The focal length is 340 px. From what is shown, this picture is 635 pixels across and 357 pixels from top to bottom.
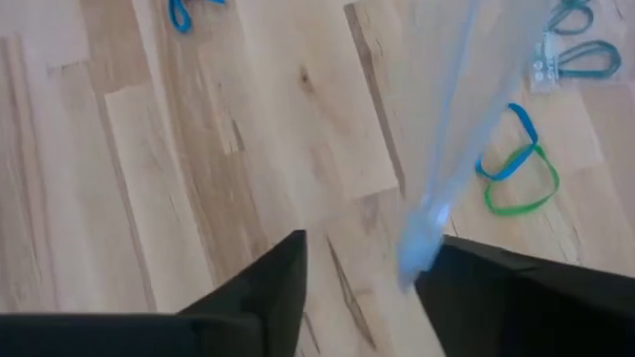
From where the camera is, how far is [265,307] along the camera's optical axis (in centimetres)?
6.4

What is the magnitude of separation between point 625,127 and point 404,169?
19.4 centimetres

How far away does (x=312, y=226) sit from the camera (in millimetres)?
283

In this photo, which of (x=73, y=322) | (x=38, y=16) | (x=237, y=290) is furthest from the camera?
(x=38, y=16)

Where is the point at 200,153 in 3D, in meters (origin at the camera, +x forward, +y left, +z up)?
(0.291, 0.098, 0.021)

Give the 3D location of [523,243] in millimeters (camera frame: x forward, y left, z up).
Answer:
(277, -172, -54)

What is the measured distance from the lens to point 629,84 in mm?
286

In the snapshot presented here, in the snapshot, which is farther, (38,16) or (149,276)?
(38,16)

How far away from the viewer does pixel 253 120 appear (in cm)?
29.2

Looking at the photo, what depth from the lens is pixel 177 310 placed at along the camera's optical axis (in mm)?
280

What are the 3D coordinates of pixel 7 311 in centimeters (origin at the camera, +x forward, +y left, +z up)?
(28.3, 25.5, -11.0)

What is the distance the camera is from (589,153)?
0.923 ft

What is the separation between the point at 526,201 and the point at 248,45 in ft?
0.891

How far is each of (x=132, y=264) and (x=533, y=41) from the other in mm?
391

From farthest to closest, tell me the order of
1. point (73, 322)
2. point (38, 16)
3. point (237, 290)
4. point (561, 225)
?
point (38, 16)
point (561, 225)
point (237, 290)
point (73, 322)

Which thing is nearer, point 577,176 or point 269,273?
point 269,273

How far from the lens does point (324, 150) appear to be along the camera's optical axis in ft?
0.944

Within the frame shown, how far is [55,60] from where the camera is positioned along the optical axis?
30.1 cm

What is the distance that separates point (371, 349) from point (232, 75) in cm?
25.7

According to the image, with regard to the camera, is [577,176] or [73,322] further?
[577,176]

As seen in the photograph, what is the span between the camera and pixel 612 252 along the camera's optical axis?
0.274 metres

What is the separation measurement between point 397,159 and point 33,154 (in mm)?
310

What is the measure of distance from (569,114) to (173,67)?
34.3 cm
